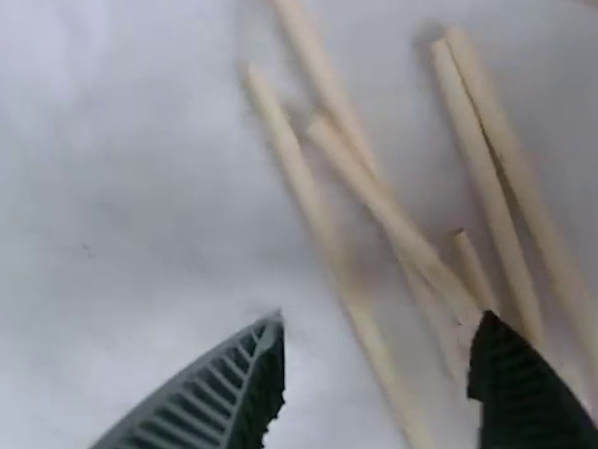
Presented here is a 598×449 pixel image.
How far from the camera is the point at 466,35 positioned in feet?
0.440

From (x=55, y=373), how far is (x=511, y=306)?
0.126 metres

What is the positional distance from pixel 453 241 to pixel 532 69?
0.046m

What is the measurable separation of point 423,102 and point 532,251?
0.162 ft

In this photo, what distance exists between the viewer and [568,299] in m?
0.153

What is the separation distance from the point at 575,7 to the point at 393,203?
62mm

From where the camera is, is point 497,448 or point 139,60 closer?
point 497,448

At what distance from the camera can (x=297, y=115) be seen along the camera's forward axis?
140 mm

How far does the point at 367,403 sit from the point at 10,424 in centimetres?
10.1

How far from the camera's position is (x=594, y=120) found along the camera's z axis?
0.458ft

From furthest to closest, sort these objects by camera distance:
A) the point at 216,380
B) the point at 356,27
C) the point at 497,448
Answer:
the point at 356,27 > the point at 216,380 > the point at 497,448

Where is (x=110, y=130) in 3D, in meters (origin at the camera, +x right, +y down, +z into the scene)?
(-0.046, -0.023, 0.142)

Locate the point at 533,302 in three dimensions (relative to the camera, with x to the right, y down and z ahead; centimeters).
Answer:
(6.3, 2.1, 15.3)

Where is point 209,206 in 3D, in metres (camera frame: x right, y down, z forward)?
(-0.023, -0.005, 0.147)

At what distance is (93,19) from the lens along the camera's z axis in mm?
135

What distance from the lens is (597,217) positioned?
5.78 inches

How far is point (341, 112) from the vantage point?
13.9cm

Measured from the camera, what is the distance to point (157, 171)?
0.474ft

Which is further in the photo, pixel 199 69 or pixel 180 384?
pixel 199 69

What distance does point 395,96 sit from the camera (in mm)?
138

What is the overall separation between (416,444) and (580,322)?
57mm

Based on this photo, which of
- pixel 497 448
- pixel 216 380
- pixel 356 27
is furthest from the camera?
pixel 356 27
